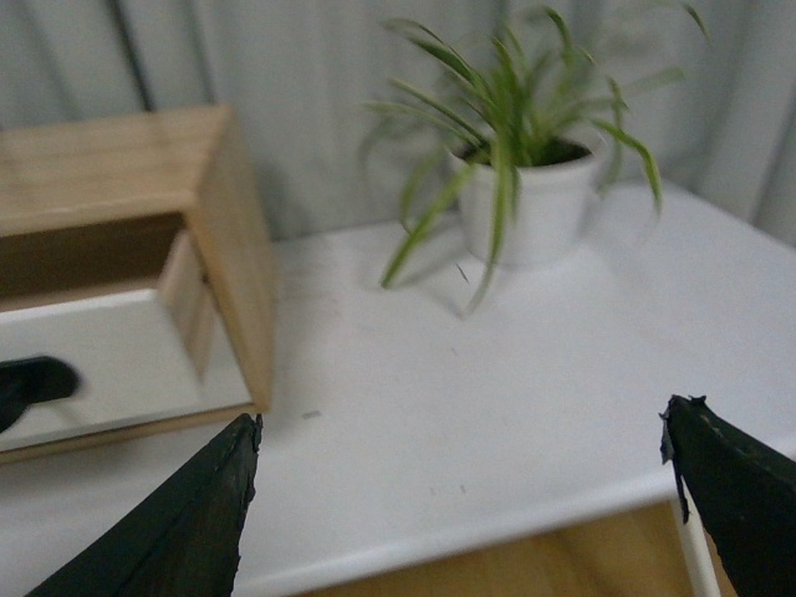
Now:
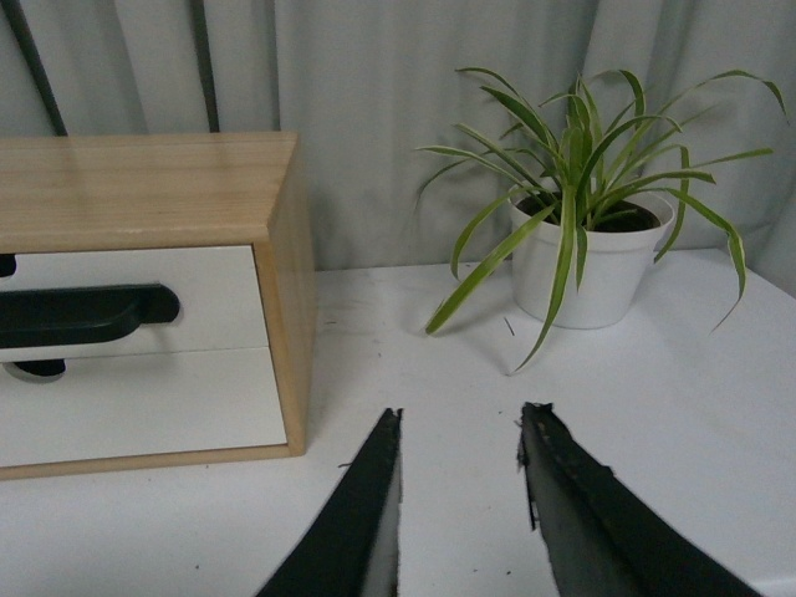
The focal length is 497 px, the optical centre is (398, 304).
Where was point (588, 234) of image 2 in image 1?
[520, 171]
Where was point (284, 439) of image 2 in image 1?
[249, 399]
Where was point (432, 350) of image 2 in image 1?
[389, 302]
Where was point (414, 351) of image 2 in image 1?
[372, 305]
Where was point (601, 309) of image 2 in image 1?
[546, 245]
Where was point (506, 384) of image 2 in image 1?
[460, 326]
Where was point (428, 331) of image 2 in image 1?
[384, 285]
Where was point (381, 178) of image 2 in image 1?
[323, 142]
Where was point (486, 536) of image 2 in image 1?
[444, 460]
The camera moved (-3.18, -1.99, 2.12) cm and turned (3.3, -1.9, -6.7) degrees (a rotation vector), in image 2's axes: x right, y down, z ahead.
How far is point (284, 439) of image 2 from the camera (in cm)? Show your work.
Match in image 1: (249, 399)
Lens distortion: small
With the camera's turn undone = (249, 399) rotated by (-3.3, 1.9, 6.7) degrees = (253, 411)
Disparity in x = 253 - 284 = -31 px
Pixels from centre = 253 - 398 = -145 px
Depth = (focal length * move right - pixels from centre * move ahead) / disparity = (497 * (-3.18) - (-145) * 2.12) / (-31) = (-1580.46 - (-307.4)) / (-31) = -1273.06 / (-31) = 41.1 cm
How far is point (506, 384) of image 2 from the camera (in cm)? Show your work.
Match in image 1: (460, 326)
Lens distortion: small
With the camera's turn undone = (460, 326) rotated by (-3.3, 1.9, 6.7) degrees = (472, 363)
Disparity in x = 472 - 506 = -34 px
Pixels from centre = 472 - 398 = 74 px
Depth = (focal length * move right - pixels from centre * move ahead) / disparity = (497 * (-3.18) - 74 * 2.12) / (-34) = (-1580.46 - 156.88) / (-34) = -1737.34 / (-34) = 51.1 cm
